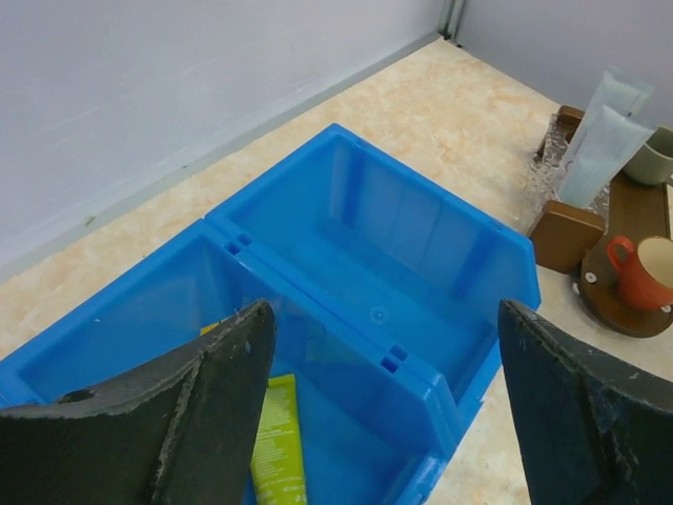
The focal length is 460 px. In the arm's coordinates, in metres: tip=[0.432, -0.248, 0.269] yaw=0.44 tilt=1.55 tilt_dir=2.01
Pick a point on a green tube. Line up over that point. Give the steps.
Green tube: at (278, 462)
Spot straight below the gripper: (355, 482)
Error right in the picture ≈ -0.057 m
Error up in the picture ≈ 0.007 m
Picture right, in the arm's axes = (cos(yaw), sin(yaw)) = (cos(0.44), sin(0.44)) = (0.905, 0.426)
Picture up, in the arm's axes = (-sin(yaw), cos(yaw)) = (-0.426, 0.905)
Move = error right * picture right + error up * picture up = -0.057 * (0.905, 0.426) + 0.007 * (-0.426, 0.905) = (-0.055, -0.018) m
Target = tip + move = (0.432, -0.248) + (-0.055, -0.018) = (0.377, -0.266) m
Length of the move = sqrt((-0.055)^2 + (-0.018)^2) = 0.058 m
Lined up to begin with (within 0.02 m)? 0.058 >= 0.02, so no
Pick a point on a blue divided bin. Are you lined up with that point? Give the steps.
Blue divided bin: at (405, 260)
Spot straight below the gripper: (355, 482)
Error right in the picture ≈ 0.040 m
Error up in the picture ≈ 0.203 m
Picture right, in the arm's axes = (cos(yaw), sin(yaw)) = (cos(0.44), sin(0.44)) = (0.905, 0.426)
Picture up, in the arm's axes = (-sin(yaw), cos(yaw)) = (-0.426, 0.905)
Move = error right * picture right + error up * picture up = 0.040 * (0.905, 0.426) + 0.203 * (-0.426, 0.905) = (-0.050, 0.201) m
Target = tip + move = (0.432, -0.248) + (-0.050, 0.201) = (0.382, -0.047) m
Length of the move = sqrt((-0.050)^2 + 0.201^2) = 0.207 m
Lined up (within 0.02 m)? 0.207 >= 0.02, so no
